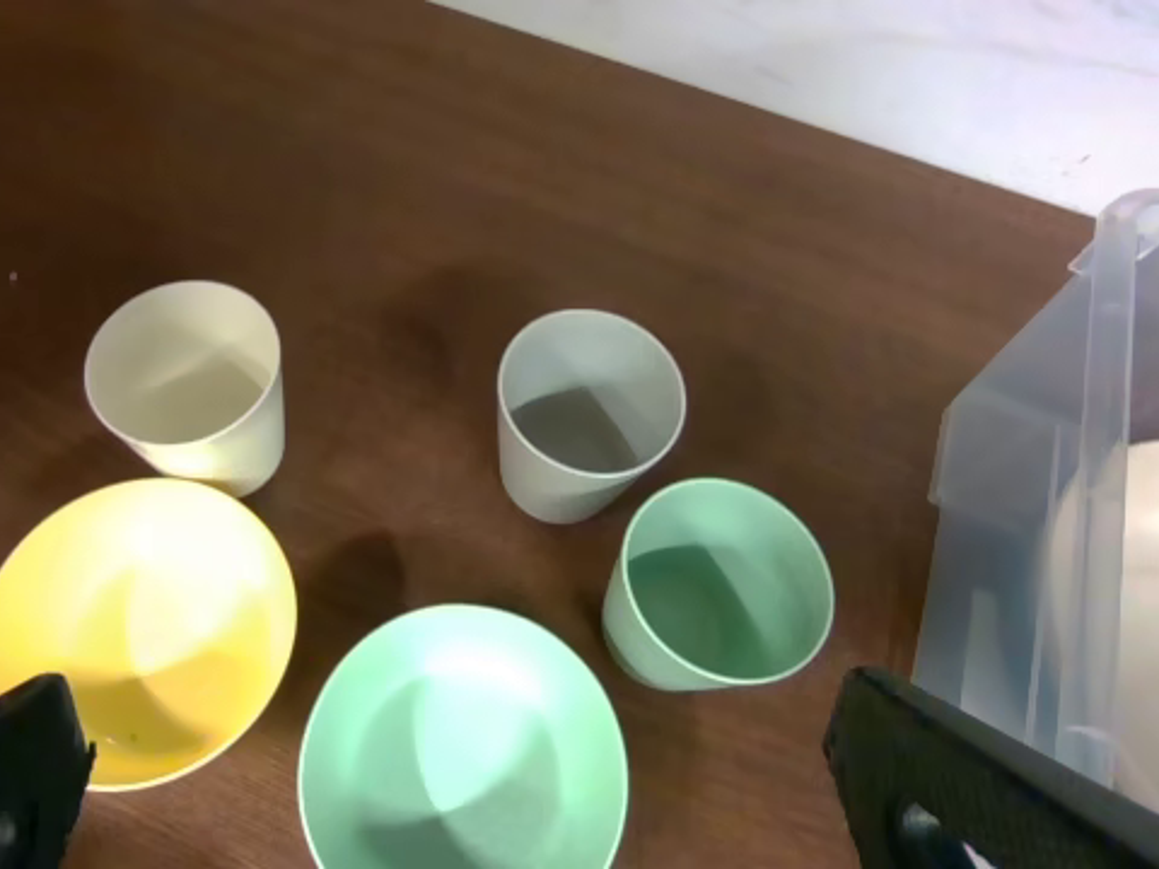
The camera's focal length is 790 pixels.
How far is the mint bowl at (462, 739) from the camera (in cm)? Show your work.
Real size ≈ 12.1 cm
Edges: (303, 736), (621, 736)
Size in the image = 621 - 303 = 318 px
Depth = focal length * real size / size in the image = 790 * 12.1 / 318 = 30.1 cm
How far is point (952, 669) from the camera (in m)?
0.319
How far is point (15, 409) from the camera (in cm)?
39.6
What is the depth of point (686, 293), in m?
0.451
